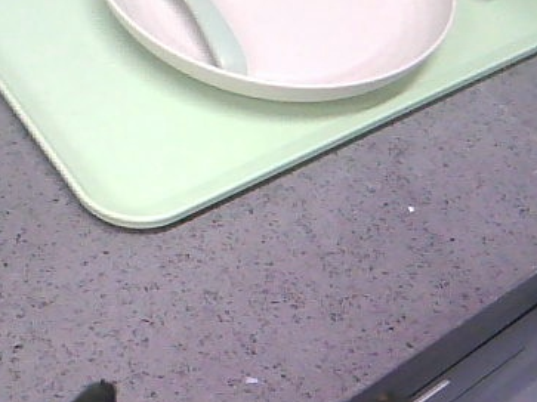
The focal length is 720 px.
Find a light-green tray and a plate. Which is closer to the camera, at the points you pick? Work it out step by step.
Light-green tray: at (150, 145), depth ≈ 38.2 cm
Plate: at (332, 24), depth ≈ 45.6 cm
Depths: 38.2 < 45.6
Closer to the camera: light-green tray
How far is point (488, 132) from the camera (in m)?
0.429
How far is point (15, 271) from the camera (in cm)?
33.2
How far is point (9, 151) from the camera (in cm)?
37.0
